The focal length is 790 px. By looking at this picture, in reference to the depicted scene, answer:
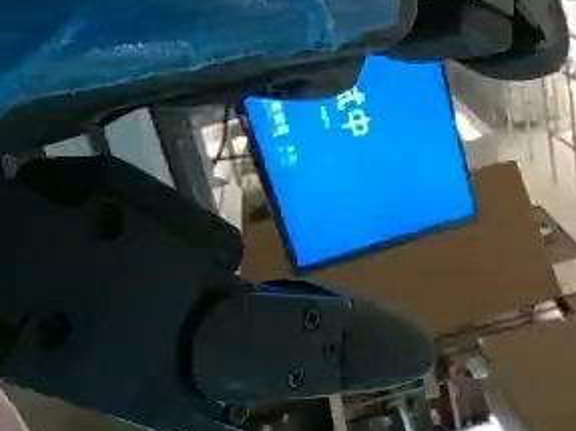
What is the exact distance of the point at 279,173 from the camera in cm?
130.1

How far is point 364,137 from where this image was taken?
129.1 cm

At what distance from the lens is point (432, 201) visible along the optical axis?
132.1 centimetres

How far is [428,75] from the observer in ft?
4.162

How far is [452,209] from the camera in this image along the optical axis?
1325mm

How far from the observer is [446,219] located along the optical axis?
1.328 meters

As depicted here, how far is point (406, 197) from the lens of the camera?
1.318 metres

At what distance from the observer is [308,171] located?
1302 mm
